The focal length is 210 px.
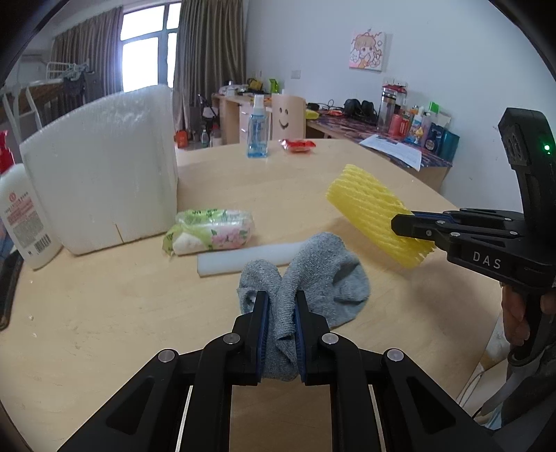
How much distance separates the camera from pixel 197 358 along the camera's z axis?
6.9 centimetres

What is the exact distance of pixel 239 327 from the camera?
0.282 ft

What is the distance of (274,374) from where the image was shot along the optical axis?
0.091 metres

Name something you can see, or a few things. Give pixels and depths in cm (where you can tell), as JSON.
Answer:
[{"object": "red packet", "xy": [299, 145], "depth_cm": 42.6}, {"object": "flowered tissue pack", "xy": [212, 235], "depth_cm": 18.7}, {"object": "sleeve", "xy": [372, 212], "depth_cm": 17.6}, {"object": "big white foam block", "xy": [104, 170], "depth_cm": 14.2}, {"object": "lotion bottle", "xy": [21, 216]}, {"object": "white foam bar", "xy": [250, 257]}]

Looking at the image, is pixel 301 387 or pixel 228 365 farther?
pixel 301 387

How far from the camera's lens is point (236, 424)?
9.6cm

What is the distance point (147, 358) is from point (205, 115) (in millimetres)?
3011

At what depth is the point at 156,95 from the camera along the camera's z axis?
0.440ft

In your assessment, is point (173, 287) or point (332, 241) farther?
point (173, 287)

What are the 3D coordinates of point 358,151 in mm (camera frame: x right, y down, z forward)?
(210, -241, 509)

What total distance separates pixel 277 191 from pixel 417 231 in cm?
20.5

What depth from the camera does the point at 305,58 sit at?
4.528ft

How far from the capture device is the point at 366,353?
0.071 metres

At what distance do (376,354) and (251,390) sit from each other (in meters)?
0.090

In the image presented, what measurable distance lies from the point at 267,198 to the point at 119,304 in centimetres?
22.3

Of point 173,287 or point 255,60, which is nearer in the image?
point 173,287

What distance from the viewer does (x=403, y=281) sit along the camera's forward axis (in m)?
0.192

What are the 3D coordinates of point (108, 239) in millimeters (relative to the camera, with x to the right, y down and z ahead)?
(-195, -3, 187)
